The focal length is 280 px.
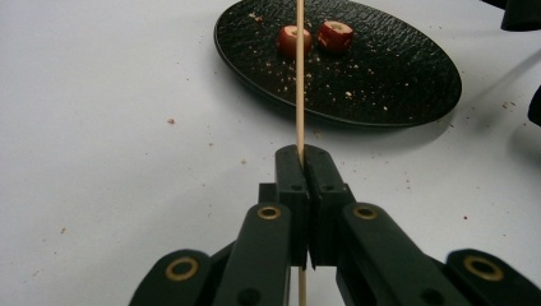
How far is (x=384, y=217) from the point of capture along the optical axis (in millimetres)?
68

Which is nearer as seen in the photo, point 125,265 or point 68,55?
point 125,265

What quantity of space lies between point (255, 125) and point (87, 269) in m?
0.120

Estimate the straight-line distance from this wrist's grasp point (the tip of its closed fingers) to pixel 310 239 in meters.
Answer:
0.036

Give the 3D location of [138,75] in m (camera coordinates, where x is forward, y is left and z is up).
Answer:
(0.207, 0.099, 0.058)

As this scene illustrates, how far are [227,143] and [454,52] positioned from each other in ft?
0.958

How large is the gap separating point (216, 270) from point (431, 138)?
0.200 metres

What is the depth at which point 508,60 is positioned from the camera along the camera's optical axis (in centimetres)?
31.5

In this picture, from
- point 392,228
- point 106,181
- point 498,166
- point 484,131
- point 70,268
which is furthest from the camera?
point 484,131

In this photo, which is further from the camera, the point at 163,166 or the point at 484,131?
the point at 484,131

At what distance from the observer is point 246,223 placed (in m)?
0.067

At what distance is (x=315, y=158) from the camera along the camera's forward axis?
0.312 feet

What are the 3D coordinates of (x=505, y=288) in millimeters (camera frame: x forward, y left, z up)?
(51, -43, -25)

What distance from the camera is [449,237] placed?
0.152 m

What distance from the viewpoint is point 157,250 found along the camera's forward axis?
4.98 inches

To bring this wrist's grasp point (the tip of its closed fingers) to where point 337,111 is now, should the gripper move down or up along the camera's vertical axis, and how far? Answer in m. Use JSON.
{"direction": "up", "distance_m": 0.034}

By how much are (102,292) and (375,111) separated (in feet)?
0.604

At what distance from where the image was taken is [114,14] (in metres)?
0.262

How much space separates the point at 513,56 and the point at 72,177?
1.469ft

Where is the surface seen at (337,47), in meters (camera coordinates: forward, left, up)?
(0.243, -0.059, 0.093)

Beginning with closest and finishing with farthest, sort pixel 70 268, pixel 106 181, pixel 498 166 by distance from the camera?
pixel 70 268, pixel 106 181, pixel 498 166

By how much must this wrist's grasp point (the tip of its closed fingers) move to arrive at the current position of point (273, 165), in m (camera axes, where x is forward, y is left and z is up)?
(0.055, 0.008, 0.000)

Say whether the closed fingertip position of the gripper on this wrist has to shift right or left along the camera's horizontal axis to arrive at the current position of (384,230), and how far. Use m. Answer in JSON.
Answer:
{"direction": "right", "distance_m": 0.017}

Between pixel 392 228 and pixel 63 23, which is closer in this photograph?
pixel 392 228

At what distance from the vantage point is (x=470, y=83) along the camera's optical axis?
269 mm

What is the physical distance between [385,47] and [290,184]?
0.244 m

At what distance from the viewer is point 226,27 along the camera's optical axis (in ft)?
0.758
